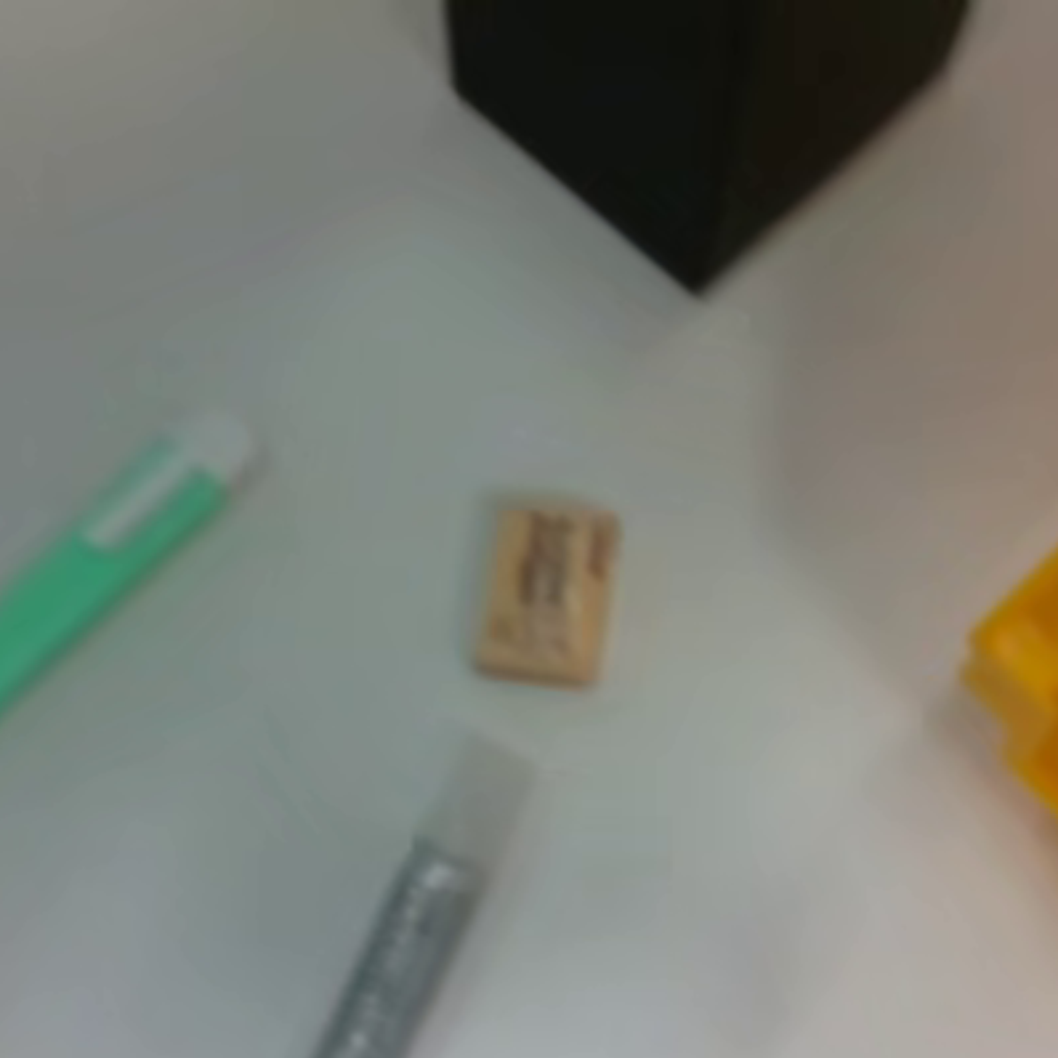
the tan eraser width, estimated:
0.02 metres
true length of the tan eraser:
0.03 metres
